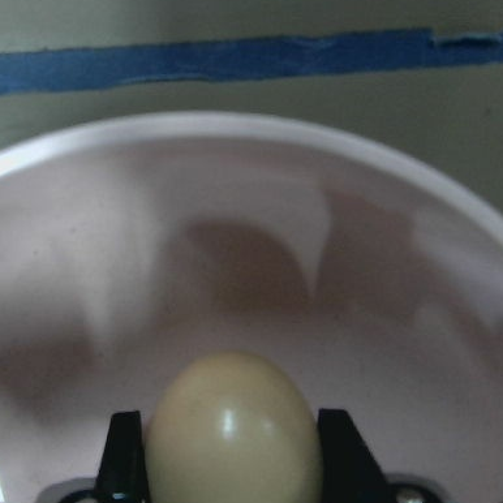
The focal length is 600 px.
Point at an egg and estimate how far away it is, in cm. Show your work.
Position in the image: (233, 455)
Edges: (145, 447), (319, 447)
Size in the image = 319 - 145 = 174 px
Actual size: about 4.1 cm
Distance from the camera = focal length * actual size / size in the image = 600 * 4.1 / 174 = 14.1 cm
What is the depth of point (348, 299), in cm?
15.2
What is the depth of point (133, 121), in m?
0.150
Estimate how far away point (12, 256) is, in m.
0.147
